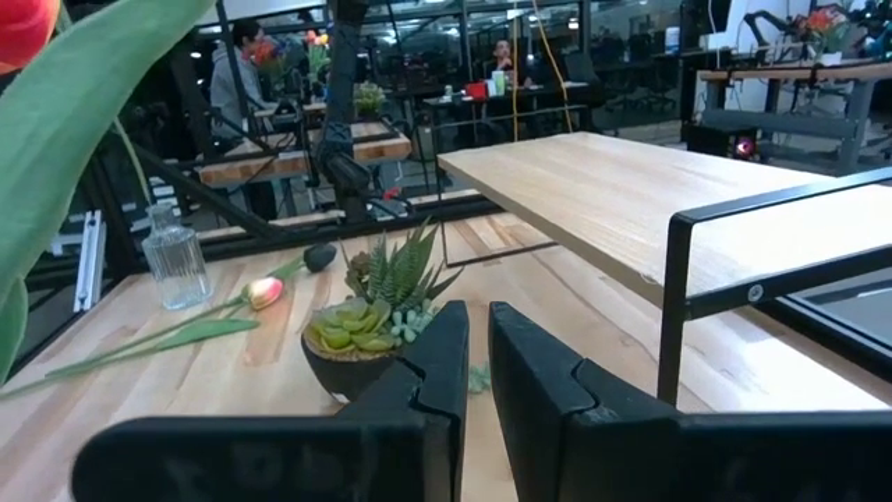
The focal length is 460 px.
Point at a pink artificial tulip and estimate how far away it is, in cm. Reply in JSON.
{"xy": [265, 290], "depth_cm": 54.3}
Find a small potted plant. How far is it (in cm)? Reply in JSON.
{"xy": [360, 329], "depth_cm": 33.5}
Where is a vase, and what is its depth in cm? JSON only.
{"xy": [172, 248], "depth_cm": 54.9}
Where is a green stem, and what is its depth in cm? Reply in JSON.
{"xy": [237, 300], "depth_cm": 56.6}
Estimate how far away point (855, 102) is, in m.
2.512
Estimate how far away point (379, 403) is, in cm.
6.0
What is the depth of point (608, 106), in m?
3.823
